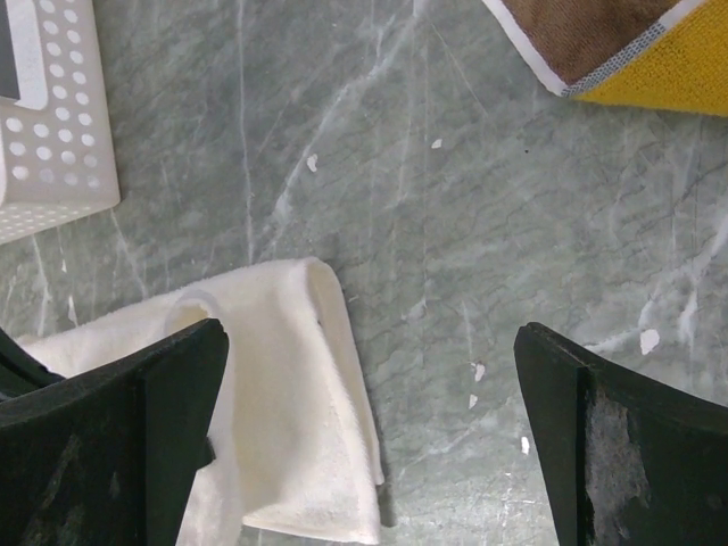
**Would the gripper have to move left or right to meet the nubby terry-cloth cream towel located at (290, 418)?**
Left, as far as I can tell.

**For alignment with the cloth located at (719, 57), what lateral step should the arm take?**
119 mm right or so.

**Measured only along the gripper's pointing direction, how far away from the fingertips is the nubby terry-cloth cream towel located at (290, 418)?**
Close to 42 mm.

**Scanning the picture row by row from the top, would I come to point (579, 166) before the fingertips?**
Yes.

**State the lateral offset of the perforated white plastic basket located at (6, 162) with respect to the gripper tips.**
217 mm left, more or less.

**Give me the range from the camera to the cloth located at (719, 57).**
Approximately 168 mm.

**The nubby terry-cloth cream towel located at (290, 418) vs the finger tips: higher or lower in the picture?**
In the picture, the nubby terry-cloth cream towel located at (290, 418) appears lower than the finger tips.

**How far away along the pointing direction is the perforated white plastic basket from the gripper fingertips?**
The perforated white plastic basket is 148 mm ahead.

